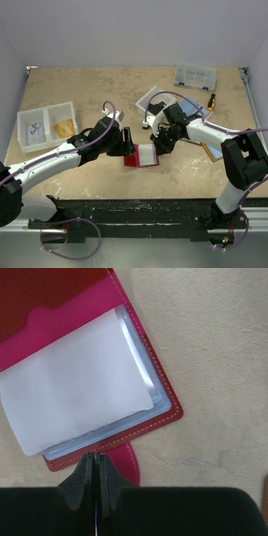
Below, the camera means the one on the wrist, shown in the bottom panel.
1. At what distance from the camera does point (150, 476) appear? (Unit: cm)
17 centimetres from the camera.
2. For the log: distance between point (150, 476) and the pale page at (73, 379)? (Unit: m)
Roughly 0.09 metres in a straight line.
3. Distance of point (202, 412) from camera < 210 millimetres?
Yep
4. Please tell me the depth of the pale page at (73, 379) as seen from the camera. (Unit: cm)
Close to 14 centimetres.
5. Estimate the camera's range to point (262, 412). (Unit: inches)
6 inches, roughly.
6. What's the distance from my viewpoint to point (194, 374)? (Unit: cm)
16 centimetres from the camera.
